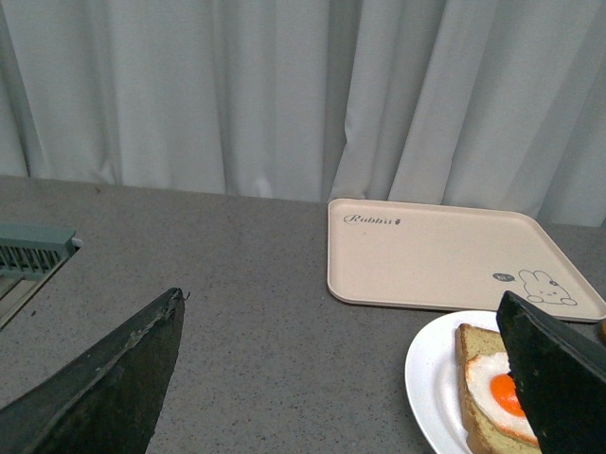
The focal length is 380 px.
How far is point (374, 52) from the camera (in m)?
0.547
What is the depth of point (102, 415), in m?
0.066
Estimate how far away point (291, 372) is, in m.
0.396
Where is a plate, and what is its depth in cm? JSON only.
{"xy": [430, 369], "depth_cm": 38.6}
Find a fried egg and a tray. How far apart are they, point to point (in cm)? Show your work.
Fried egg: pixel (490, 387), depth ≈ 35.7 cm
Tray: pixel (399, 254), depth ≈ 58.2 cm
Gap across the image ≈ 11.7 cm
Depth gap = 58.2 − 35.7 = 22.5 cm
Distance = √(gap across the image² + depth gap²) = √(11.7² + 22.5²) = 25.4 cm
